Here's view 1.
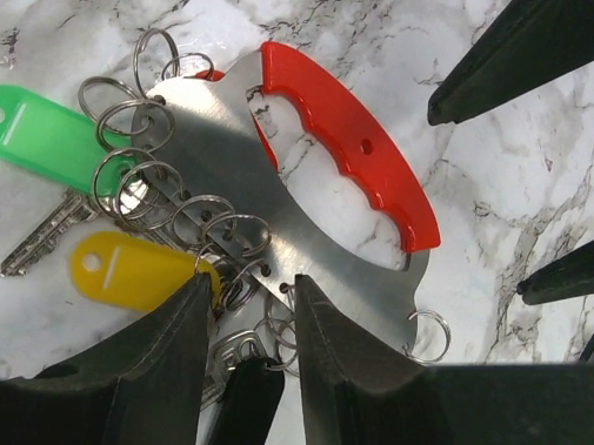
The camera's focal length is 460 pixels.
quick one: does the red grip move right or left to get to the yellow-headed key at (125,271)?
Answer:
Left
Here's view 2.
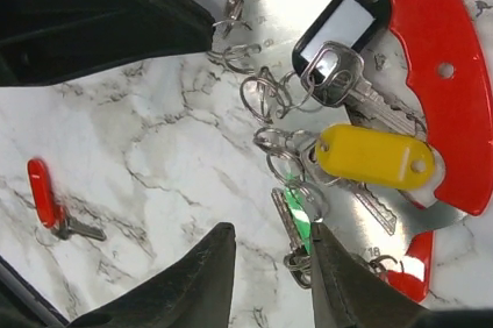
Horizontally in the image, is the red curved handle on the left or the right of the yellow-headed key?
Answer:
Right
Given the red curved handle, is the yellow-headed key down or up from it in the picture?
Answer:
Down
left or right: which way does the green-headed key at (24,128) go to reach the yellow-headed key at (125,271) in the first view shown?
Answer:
Right
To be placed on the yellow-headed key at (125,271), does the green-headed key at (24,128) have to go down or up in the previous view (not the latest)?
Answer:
Down
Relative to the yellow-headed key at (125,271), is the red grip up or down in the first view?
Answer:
Up
